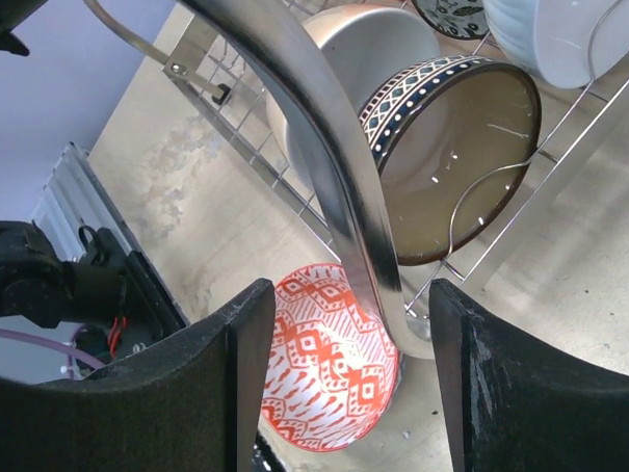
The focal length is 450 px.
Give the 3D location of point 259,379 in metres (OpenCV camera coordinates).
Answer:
(-0.015, 0.039, 0.123)

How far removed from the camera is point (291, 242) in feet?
1.31

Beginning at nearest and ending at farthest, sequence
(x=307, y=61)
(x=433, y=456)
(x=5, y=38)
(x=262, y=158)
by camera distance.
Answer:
(x=307, y=61) < (x=433, y=456) < (x=5, y=38) < (x=262, y=158)

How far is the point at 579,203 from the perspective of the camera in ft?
0.86

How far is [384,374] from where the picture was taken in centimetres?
30.1

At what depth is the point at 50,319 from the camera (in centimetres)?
44.6

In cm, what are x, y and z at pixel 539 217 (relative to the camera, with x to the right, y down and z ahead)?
(14.1, -1.2, 27.2)

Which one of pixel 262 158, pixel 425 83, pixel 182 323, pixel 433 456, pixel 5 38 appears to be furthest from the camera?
pixel 182 323

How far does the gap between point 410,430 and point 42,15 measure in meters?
0.63

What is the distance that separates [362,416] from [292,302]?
3.65 inches

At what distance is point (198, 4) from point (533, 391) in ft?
0.26

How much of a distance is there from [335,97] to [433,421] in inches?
10.15

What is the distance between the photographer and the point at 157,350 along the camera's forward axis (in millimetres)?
91

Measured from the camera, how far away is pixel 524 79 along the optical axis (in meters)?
0.22

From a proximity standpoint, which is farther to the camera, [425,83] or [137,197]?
[137,197]

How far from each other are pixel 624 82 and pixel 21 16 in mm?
394

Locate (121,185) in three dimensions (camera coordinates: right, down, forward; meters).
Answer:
(-0.243, -0.064, 0.596)

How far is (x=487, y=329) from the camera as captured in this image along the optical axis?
9.5 centimetres

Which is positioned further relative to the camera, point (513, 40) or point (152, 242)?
point (152, 242)

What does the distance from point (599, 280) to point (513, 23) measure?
0.503 ft

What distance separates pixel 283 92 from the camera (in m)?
0.09

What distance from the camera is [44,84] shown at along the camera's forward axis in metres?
0.63

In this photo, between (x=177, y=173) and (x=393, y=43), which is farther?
(x=177, y=173)
